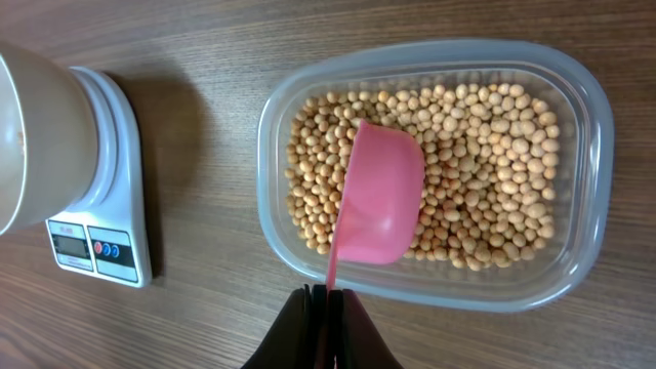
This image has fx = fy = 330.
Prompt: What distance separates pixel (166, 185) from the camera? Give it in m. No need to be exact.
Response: 0.32 m.

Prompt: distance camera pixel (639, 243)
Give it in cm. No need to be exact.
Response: 18 cm.

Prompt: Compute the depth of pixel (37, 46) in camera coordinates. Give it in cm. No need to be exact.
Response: 39 cm.

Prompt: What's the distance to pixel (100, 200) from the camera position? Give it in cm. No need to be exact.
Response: 32 cm.

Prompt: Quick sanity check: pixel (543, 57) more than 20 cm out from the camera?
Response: Nope.

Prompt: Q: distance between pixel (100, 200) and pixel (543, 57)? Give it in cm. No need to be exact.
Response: 36 cm.

